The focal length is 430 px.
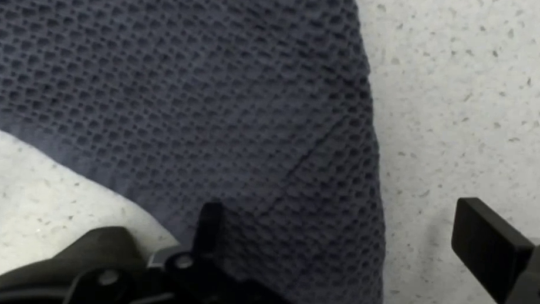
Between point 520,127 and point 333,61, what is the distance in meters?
0.09

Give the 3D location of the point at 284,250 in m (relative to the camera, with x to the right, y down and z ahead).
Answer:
(0.005, 0.037, 0.159)

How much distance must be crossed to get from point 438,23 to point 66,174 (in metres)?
0.16

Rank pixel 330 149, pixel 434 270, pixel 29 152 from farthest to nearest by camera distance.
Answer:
pixel 434 270 > pixel 29 152 > pixel 330 149

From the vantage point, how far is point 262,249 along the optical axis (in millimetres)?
161

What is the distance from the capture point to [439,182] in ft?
0.58

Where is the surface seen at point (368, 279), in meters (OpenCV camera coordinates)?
(0.037, 0.048, 0.162)

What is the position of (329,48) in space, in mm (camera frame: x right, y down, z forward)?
(18, -32, 133)

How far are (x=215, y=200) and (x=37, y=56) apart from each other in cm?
8.2

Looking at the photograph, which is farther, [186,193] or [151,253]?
[151,253]

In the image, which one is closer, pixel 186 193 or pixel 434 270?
pixel 186 193

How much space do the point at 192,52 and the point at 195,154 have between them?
0.121ft

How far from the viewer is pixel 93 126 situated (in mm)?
160

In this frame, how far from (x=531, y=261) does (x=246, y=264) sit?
96mm

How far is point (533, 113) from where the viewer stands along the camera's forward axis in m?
0.17

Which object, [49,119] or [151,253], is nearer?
[49,119]

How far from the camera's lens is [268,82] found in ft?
0.47

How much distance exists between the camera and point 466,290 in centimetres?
19.8

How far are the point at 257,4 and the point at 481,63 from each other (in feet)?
0.28

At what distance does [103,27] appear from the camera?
147 mm

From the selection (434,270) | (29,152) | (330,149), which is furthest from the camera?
(434,270)

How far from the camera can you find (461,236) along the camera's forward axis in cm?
15.4

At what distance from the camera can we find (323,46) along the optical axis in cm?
13.3
